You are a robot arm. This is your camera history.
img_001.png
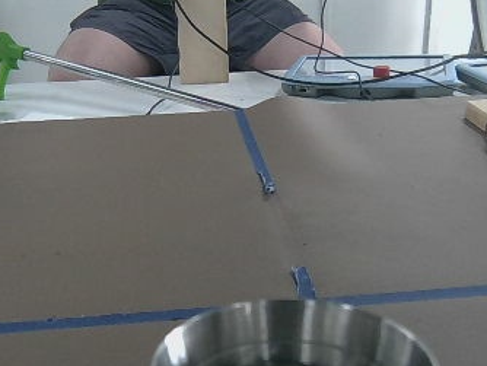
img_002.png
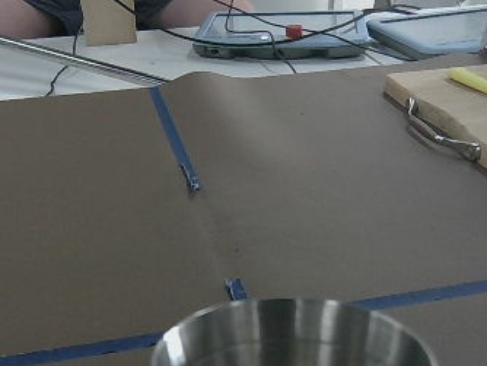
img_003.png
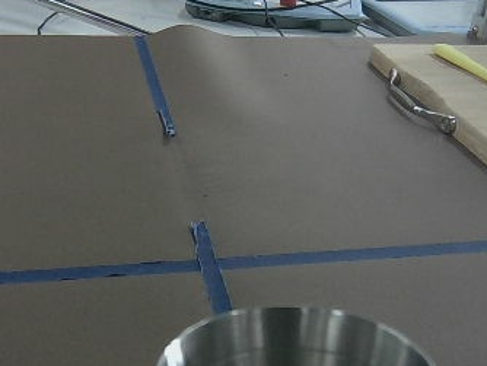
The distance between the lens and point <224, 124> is 0.506 metres.
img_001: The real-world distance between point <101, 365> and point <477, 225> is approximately 0.260 metres.
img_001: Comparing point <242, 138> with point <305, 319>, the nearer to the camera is point <305, 319>.
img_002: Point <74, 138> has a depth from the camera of 0.567 metres.
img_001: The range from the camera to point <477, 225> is 0.440 metres.
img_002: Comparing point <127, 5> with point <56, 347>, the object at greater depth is point <127, 5>.
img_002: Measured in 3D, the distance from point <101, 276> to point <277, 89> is 0.347 metres.
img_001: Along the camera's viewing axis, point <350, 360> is 0.190 metres out.
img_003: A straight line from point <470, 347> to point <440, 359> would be 0.018 metres long.
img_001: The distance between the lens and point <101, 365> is 0.310 metres.
